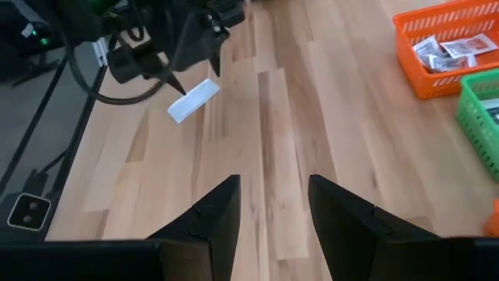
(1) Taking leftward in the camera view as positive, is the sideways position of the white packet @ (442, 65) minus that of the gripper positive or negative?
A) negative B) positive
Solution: A)
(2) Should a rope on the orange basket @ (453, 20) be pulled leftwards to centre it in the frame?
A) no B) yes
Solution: B)
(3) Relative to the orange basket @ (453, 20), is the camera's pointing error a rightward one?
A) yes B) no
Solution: B)
